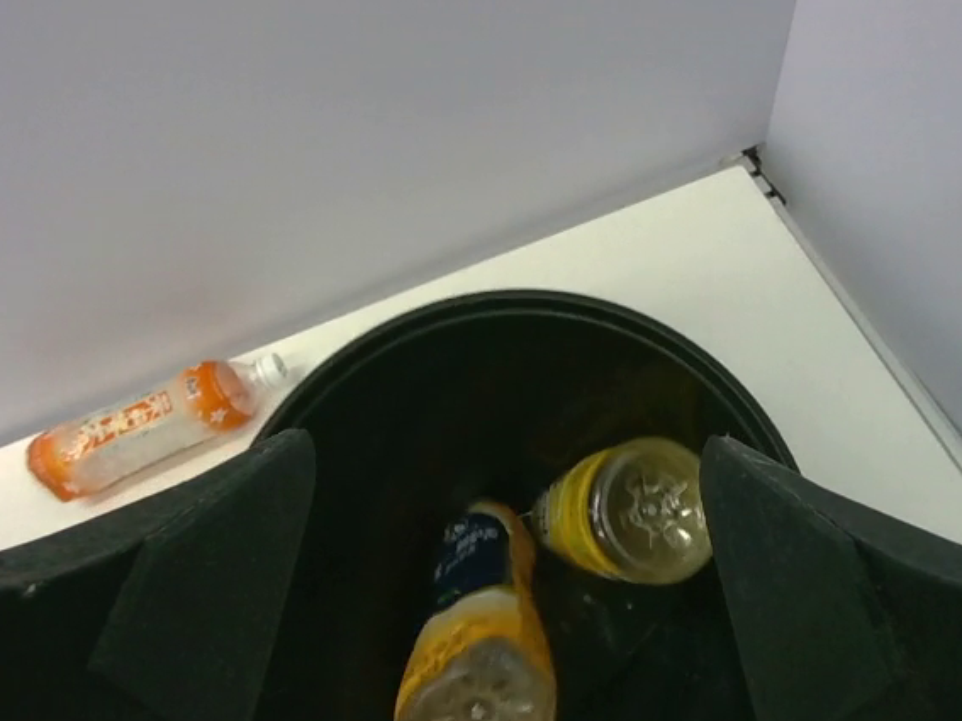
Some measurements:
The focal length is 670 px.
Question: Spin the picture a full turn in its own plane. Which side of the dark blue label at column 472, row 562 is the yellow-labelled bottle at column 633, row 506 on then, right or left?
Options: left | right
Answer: right

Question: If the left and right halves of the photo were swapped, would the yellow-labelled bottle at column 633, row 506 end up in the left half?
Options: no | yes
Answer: yes

